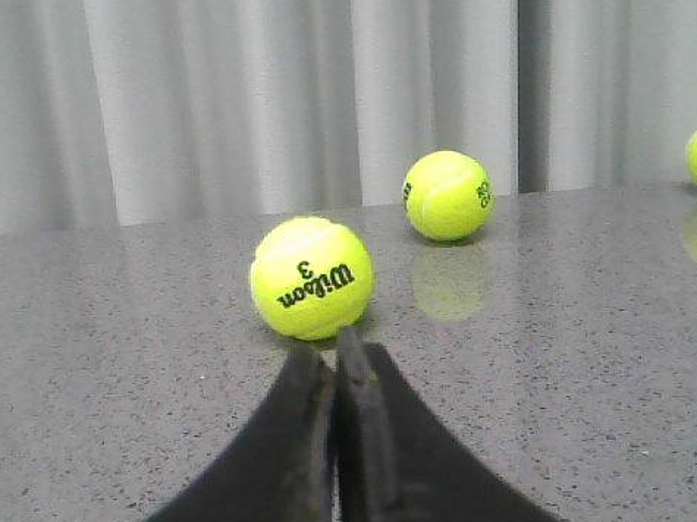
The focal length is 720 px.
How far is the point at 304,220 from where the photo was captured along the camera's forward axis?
0.40m

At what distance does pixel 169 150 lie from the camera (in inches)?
26.05

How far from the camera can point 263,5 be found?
60.2 centimetres

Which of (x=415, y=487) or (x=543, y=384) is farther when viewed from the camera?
(x=543, y=384)

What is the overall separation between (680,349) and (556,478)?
12.7 cm

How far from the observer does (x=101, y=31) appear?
0.61m

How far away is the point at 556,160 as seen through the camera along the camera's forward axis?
0.67m

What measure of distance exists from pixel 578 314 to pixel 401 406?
34.0cm

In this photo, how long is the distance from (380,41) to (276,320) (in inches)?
13.10

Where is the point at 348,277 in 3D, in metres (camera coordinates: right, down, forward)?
(0.000, 0.009, 0.379)

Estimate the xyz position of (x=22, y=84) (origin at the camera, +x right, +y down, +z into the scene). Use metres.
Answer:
(-0.292, -0.159, 0.637)

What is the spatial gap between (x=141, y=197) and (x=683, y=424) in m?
0.51

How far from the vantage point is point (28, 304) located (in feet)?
1.62

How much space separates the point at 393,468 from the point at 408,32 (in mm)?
601

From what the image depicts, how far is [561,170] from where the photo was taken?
0.68 metres

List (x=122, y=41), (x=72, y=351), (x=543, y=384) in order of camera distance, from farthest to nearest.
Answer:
(x=122, y=41)
(x=72, y=351)
(x=543, y=384)

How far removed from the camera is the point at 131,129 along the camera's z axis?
642 millimetres

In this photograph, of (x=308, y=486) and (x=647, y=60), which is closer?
(x=308, y=486)

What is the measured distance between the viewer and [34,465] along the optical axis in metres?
0.31

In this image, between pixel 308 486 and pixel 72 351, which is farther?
pixel 72 351

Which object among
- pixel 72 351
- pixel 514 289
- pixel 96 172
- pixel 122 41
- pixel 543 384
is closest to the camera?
pixel 543 384

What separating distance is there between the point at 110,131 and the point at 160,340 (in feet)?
0.96

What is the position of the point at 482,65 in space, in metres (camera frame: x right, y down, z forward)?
(0.120, -0.176, 0.642)
